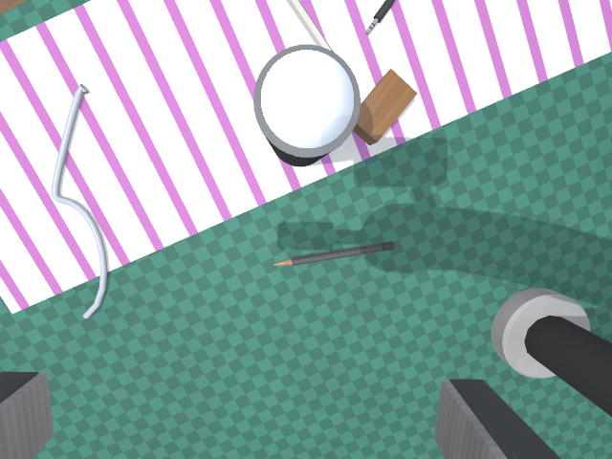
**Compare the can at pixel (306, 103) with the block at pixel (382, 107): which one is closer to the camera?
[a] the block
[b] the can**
[b] the can

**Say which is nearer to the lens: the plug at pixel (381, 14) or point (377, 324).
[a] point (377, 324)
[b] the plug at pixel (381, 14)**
[b] the plug at pixel (381, 14)

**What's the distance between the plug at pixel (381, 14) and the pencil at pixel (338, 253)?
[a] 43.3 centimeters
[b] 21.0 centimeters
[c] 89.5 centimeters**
[b] 21.0 centimeters

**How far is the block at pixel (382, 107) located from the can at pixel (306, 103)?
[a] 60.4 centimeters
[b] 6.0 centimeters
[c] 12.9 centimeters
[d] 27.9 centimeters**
[c] 12.9 centimeters

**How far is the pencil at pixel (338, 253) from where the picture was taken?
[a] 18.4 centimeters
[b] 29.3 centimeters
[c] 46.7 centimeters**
[b] 29.3 centimeters

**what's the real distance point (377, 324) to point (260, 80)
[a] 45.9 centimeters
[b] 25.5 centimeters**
[b] 25.5 centimeters

